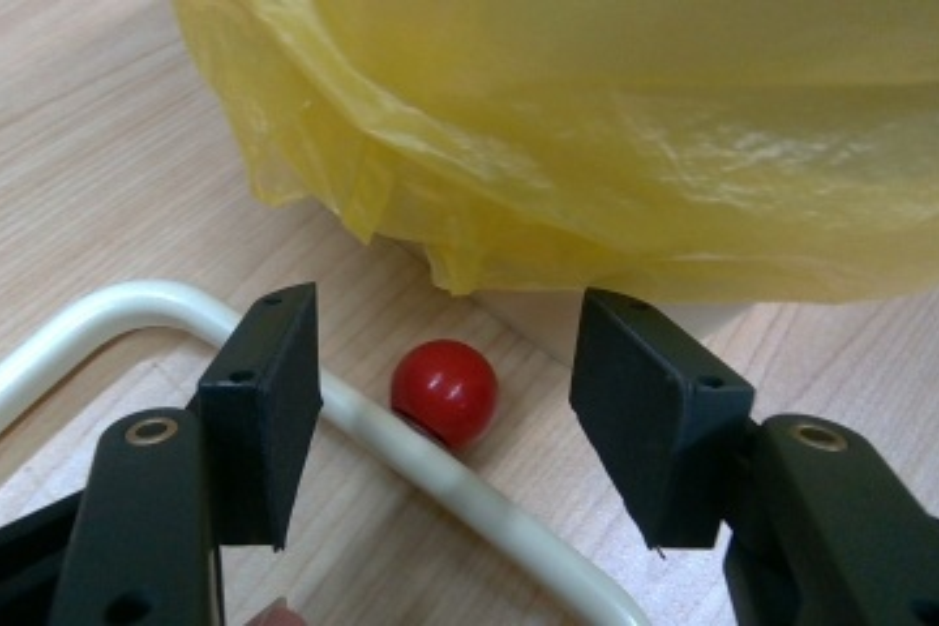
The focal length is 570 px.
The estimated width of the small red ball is 1 in.
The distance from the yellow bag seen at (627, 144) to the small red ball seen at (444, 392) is 3 in.
